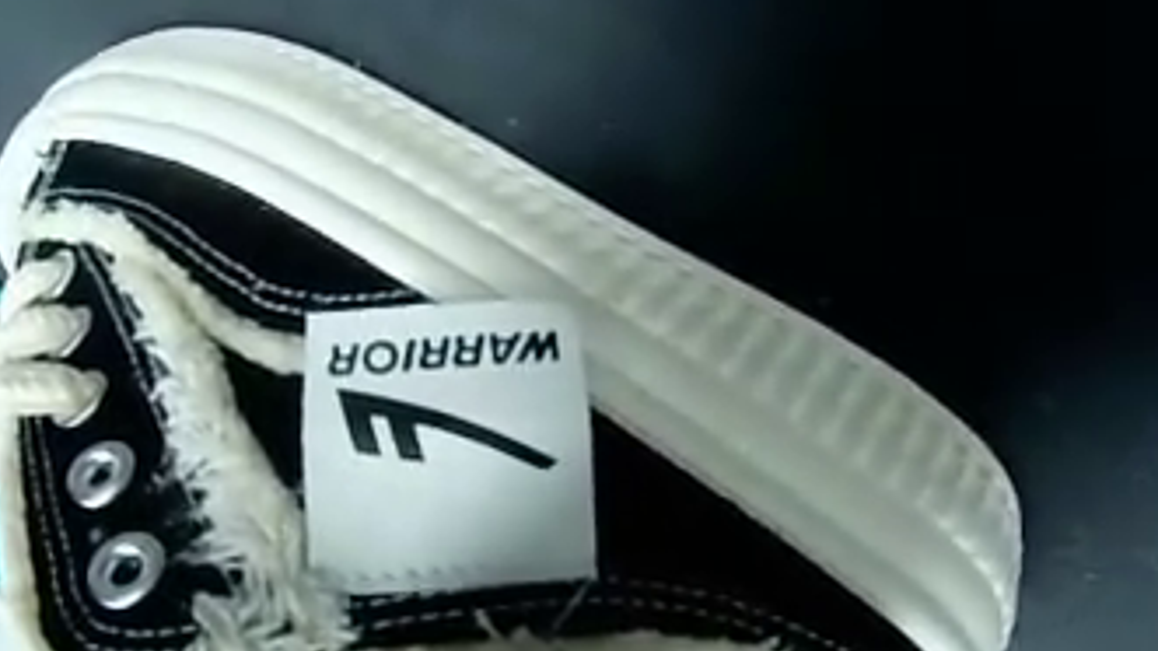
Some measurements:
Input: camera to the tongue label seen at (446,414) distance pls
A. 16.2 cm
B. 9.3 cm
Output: B
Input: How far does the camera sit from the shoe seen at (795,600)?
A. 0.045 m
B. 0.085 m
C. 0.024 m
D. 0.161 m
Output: B
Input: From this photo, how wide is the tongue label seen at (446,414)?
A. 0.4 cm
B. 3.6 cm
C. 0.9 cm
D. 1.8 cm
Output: B
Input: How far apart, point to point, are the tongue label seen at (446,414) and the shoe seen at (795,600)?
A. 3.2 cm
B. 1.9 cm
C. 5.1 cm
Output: C
